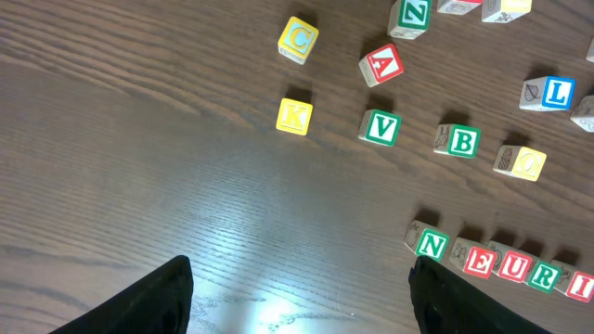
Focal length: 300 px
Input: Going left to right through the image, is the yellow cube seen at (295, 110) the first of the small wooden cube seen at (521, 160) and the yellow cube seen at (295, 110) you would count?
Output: yes
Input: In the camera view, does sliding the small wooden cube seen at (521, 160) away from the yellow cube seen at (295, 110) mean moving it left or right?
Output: right
